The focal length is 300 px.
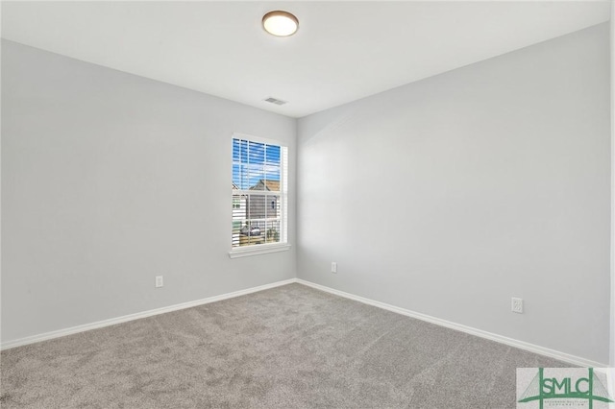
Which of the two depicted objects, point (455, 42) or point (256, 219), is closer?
point (455, 42)

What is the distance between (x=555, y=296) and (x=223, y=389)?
8.47ft

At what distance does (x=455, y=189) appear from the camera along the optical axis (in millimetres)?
2945

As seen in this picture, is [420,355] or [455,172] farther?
[455,172]

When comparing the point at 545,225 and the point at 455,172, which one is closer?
the point at 545,225

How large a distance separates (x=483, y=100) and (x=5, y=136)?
4.09 meters

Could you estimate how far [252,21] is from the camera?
2.22m

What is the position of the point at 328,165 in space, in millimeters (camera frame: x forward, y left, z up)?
(4188, -285, 537)

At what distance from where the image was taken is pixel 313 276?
439cm

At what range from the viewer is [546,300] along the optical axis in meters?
2.44

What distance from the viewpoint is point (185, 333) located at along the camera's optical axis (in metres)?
2.78

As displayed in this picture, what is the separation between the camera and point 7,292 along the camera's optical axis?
248cm

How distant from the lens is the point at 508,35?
2.37m

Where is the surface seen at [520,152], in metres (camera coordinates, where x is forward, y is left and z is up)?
(2.56, -1.80, 0.44)

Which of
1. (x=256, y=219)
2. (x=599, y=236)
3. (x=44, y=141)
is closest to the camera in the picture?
(x=599, y=236)

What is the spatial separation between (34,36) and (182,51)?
113 cm

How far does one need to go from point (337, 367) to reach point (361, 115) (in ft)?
9.18

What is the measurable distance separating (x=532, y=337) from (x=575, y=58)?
2223 mm

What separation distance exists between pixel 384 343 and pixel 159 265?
243 cm

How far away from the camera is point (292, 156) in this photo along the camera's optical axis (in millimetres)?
4609

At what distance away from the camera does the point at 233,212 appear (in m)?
3.94

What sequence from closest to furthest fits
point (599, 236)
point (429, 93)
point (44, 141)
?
1. point (599, 236)
2. point (44, 141)
3. point (429, 93)

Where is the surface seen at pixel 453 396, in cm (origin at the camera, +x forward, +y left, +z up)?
(189, -91, -120)
